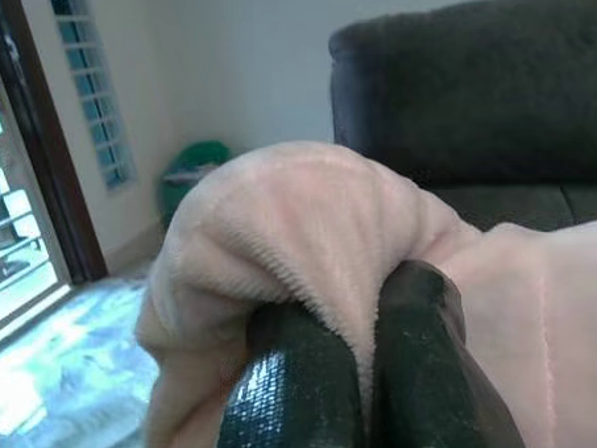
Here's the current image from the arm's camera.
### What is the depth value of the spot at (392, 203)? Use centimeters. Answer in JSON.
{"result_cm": 9}

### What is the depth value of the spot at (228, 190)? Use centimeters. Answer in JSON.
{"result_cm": 8}

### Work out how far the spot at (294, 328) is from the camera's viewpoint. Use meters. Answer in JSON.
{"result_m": 0.07}

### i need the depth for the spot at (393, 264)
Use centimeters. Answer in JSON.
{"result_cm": 8}

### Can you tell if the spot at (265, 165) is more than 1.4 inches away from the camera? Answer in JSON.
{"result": true}

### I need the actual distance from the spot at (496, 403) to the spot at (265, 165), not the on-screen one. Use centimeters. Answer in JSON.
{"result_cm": 5}

